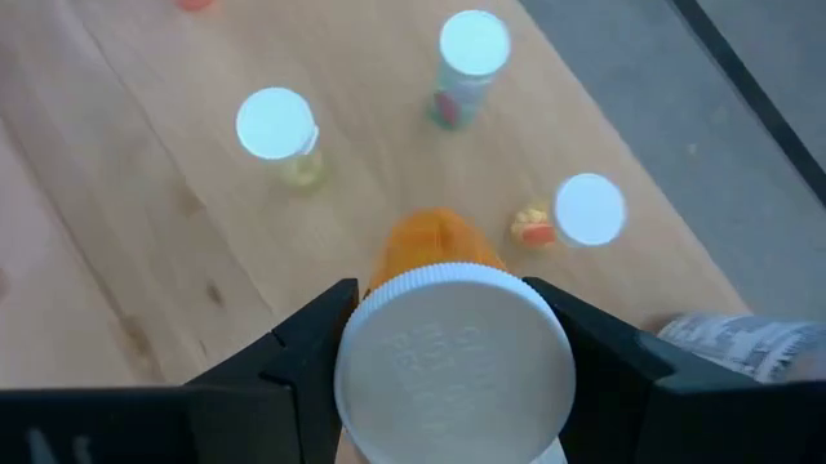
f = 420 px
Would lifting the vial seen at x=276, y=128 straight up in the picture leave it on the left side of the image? Yes.
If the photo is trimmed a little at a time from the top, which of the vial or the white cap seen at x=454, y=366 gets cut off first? The vial.
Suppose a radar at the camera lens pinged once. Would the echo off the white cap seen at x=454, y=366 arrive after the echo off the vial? No.
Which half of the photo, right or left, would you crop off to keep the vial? Right.
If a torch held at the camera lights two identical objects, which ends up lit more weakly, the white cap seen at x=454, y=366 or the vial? The vial.
